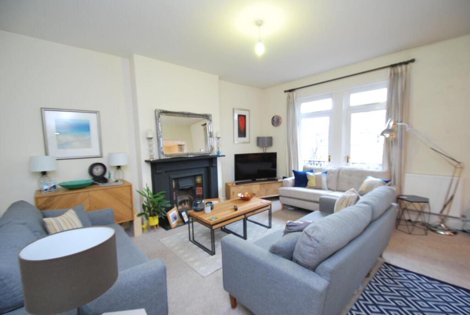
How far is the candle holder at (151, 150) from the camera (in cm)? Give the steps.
Opposite edges: (150, 136), (151, 160)
True size: about 38.6 cm
Apparent size = sqrt((151 - 150)^2 + (160 - 136)^2) = 24 px
Focal length: about 200 px
Depth = focal length * true size / apparent size = 200 * 38.6 / 24 = 321.7 cm
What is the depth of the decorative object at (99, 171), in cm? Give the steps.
Opposite edges: (98, 162), (98, 183)
True size: about 30.6 cm
Apparent size = 183 - 162 = 21 px
Depth = focal length * true size / apparent size = 200 * 30.6 / 21 = 291.4 cm
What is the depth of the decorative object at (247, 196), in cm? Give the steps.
Opposite edges: (237, 195), (255, 195)
True size: about 29.5 cm
Apparent size = 255 - 237 = 18 px
Depth = focal length * true size / apparent size = 200 * 29.5 / 18 = 327.8 cm
